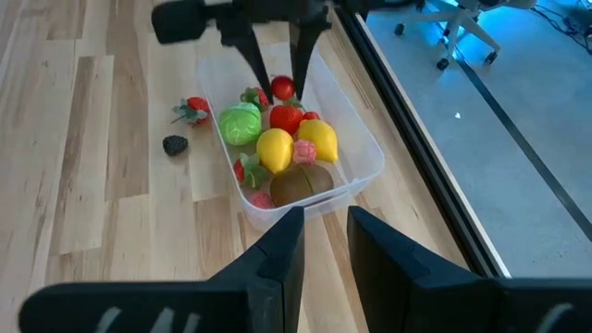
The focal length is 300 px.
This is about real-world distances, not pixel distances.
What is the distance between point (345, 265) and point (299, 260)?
240 millimetres

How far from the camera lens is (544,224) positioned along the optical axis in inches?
53.45

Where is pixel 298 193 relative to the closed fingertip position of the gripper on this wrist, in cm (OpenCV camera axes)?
(-1.3, 0.6, 18.8)

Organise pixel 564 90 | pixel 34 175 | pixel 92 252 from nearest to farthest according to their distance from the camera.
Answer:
pixel 92 252
pixel 34 175
pixel 564 90

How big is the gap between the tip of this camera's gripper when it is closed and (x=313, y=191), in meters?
0.189

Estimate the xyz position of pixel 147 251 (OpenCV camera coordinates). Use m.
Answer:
(-0.149, 0.080, 0.289)

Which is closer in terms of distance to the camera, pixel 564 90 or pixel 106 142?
pixel 106 142

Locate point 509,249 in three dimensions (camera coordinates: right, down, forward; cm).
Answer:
(88.7, 34.4, 126.7)

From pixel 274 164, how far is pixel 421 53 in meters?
1.909

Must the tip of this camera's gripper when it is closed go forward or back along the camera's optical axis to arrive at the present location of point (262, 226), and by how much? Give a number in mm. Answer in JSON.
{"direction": "forward", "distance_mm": 191}

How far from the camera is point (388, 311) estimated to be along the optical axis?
0.069 metres

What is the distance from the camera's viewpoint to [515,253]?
4.135 ft

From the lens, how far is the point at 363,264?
0.086 m

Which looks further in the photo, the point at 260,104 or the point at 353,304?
the point at 260,104

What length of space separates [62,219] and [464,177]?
153.1 cm

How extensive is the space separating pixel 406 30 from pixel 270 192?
81.41 inches

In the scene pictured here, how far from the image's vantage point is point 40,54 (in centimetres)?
39.9

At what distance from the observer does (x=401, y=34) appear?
1971mm

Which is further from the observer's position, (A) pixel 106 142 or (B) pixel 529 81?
(B) pixel 529 81

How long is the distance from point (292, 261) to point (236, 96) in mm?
363

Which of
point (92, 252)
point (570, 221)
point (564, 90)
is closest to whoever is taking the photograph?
point (92, 252)

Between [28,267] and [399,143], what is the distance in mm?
416

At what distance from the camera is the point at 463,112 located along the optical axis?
1.664 m

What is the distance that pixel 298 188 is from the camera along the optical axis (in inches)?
11.78

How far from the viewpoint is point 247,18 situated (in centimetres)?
26.1

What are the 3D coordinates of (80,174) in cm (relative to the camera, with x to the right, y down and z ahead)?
(-23.8, 0.6, 32.1)

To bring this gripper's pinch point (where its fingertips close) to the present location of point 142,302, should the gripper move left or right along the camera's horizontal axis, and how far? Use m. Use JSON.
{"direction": "left", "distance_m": 0.029}
